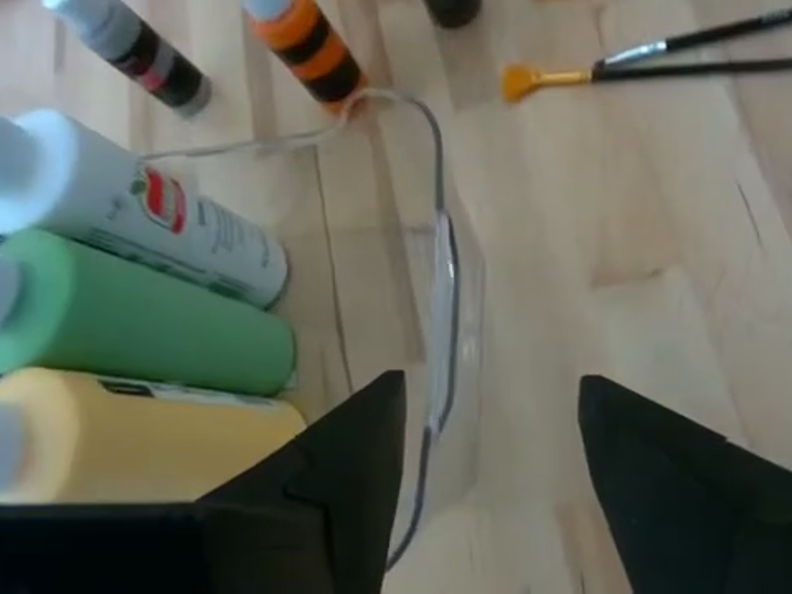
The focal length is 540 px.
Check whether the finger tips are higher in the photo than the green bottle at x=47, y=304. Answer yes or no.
no

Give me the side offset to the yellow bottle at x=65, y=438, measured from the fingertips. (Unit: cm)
left by 12.6

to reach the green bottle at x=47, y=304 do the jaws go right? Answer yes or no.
no

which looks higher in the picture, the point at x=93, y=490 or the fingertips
the fingertips

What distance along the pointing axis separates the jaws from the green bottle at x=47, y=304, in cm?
6.5

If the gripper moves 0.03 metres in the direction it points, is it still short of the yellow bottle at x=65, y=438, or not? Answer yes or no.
yes

